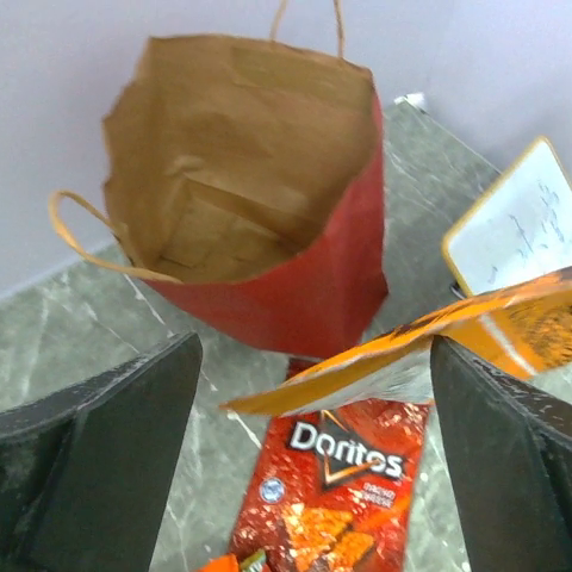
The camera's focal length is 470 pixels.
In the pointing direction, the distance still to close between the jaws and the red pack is two inches.
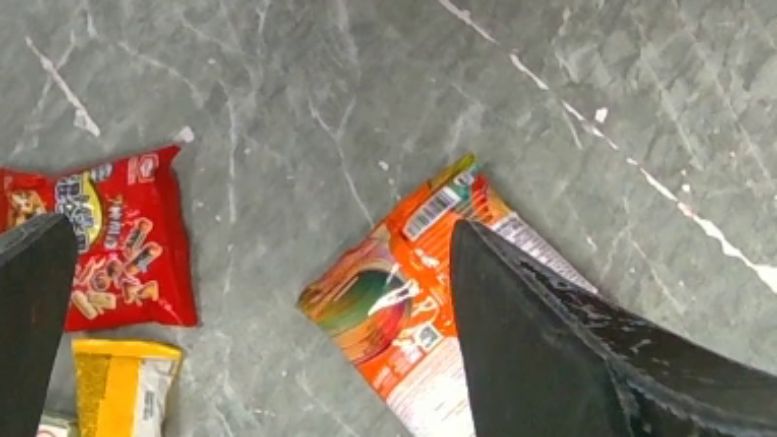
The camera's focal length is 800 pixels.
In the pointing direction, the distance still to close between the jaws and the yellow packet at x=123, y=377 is five inches.
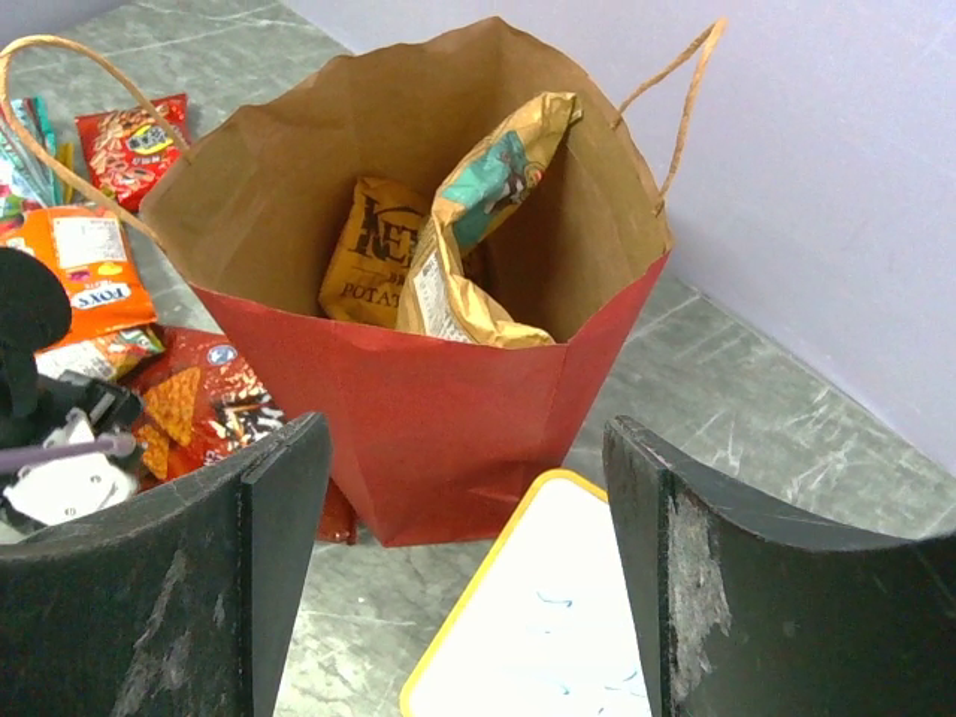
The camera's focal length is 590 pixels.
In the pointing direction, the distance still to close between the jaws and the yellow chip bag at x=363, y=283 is twelve inches.
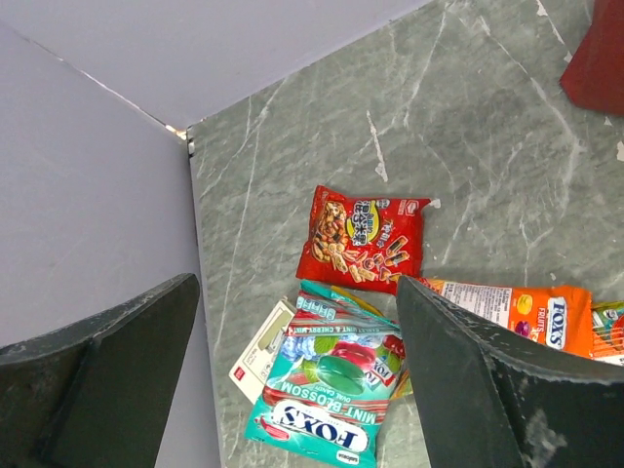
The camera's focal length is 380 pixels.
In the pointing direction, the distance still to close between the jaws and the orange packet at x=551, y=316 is three inches.
